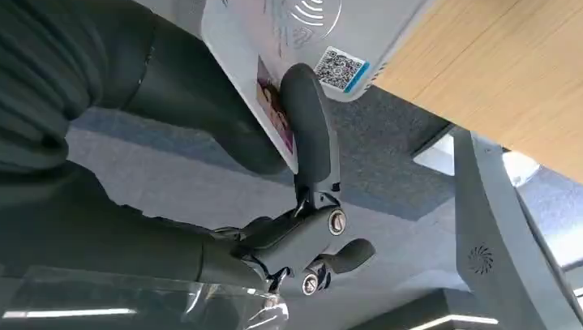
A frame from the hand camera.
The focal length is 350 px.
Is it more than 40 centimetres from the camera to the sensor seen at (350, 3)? no
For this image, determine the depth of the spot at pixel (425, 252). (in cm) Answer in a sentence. The camera sees the spot at pixel (425, 252) at a depth of 248 centimetres.
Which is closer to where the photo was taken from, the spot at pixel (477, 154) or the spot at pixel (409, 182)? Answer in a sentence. Between the spot at pixel (477, 154) and the spot at pixel (409, 182), the one more in the foreground is the spot at pixel (477, 154).
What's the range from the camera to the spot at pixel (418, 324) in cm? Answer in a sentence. The estimated depth of the spot at pixel (418, 324) from the camera is 332 centimetres.
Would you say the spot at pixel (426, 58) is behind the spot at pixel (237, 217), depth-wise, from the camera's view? no
